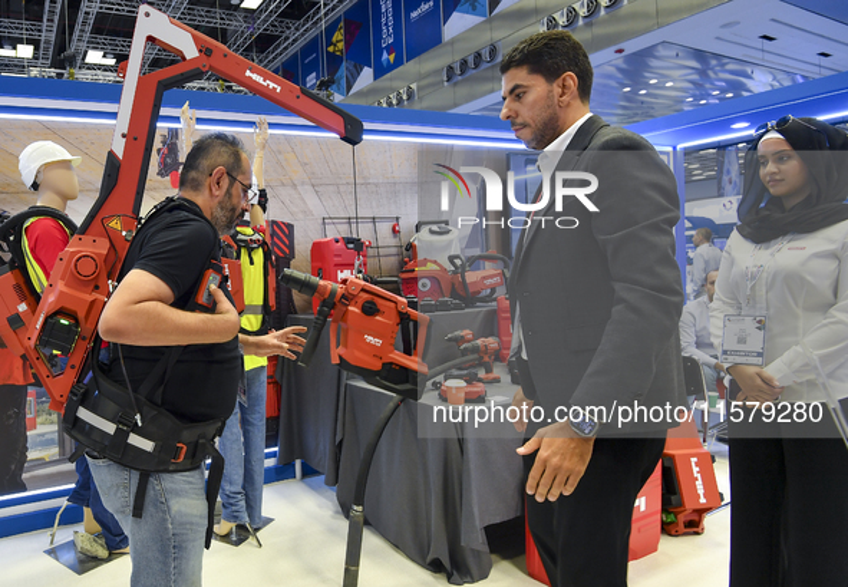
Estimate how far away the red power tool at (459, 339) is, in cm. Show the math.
Edges: (447, 341), (472, 331)
True span parallel to the image plane ≈ 13.2 cm
Span in pixels = √((472 − 447)² + (341 − 331)²) = 27 px
Focal length ≈ 580 px
Distance from the camera = focal length × true span ÷ span in pixels = 580 × 13.2 ÷ 27 = 283.6 cm
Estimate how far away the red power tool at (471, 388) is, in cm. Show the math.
Edges: (432, 384), (484, 384)
True span parallel to the image plane ≈ 23.1 cm
Span in pixels = 484 − 432 = 52 px
Distance from the camera = focal length × true span ÷ span in pixels = 580 × 23.1 ÷ 52 = 257.7 cm
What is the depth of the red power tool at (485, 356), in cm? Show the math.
Edges: (485, 337), (485, 382)
True span parallel to the image plane ≈ 21.5 cm
Span in pixels = 382 − 337 = 45 px
Distance from the camera = focal length × true span ÷ span in pixels = 580 × 21.5 ÷ 45 = 277.1 cm
